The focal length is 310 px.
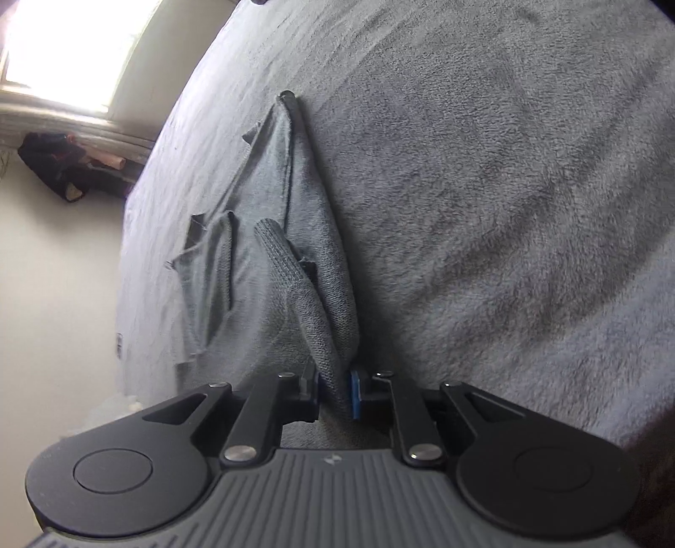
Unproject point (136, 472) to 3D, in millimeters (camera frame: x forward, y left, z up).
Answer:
(43, 38, -36)

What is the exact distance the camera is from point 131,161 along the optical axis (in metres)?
2.159

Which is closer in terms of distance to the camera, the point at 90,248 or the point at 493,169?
the point at 493,169

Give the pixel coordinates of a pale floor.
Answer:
(54,274)

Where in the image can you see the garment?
(296, 219)

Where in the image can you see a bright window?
[62, 47]

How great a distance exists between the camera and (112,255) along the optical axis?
2036mm

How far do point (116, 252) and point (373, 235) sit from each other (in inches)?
101.64

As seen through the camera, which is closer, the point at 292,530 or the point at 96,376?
the point at 292,530

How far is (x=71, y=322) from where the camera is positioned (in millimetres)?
1543

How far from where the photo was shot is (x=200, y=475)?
47mm

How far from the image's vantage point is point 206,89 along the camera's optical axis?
2.530 feet

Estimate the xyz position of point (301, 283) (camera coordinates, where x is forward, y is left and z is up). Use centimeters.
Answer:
(17.3, 1.7, 0.1)

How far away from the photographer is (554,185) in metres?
0.120

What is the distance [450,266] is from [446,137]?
83mm

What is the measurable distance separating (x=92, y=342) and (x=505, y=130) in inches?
89.45

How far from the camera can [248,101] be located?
44.6cm

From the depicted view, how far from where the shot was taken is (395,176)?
0.199m
